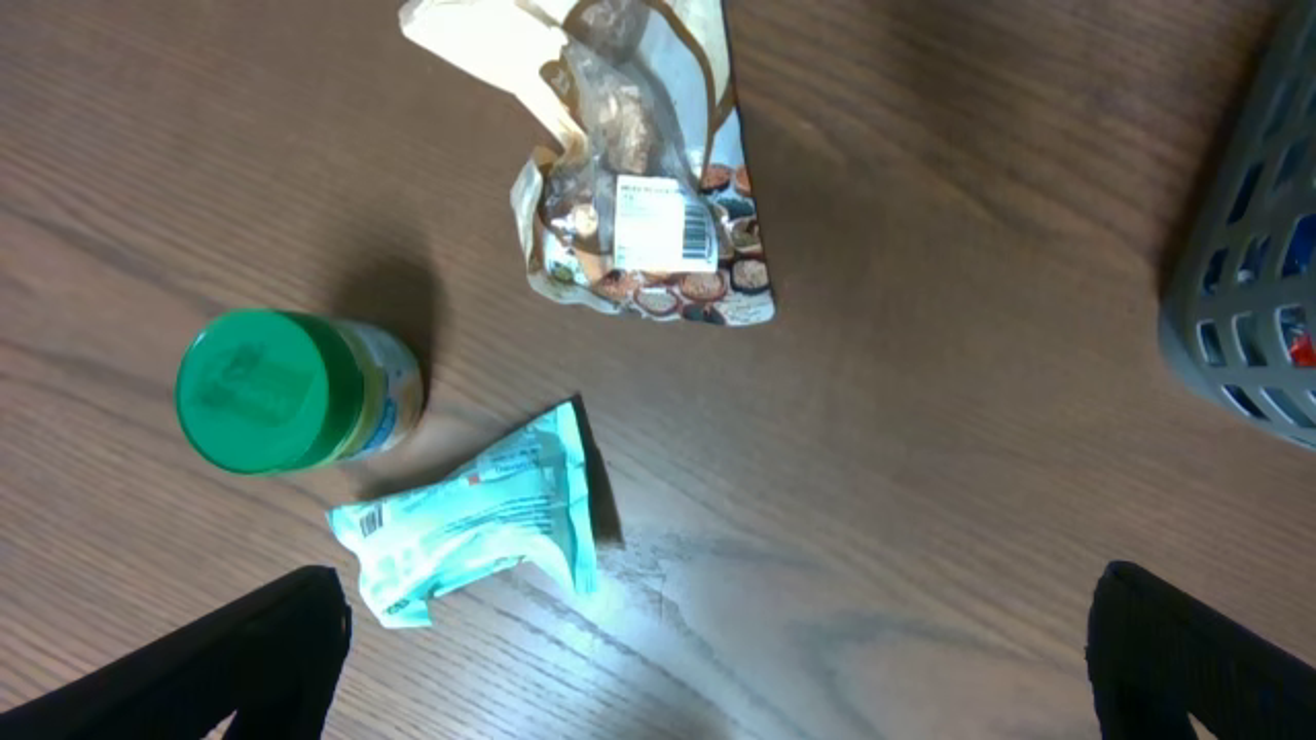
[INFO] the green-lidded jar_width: 0.06 meters
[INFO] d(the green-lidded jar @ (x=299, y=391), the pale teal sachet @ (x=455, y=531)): 0.08 meters
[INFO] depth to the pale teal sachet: 0.28 meters
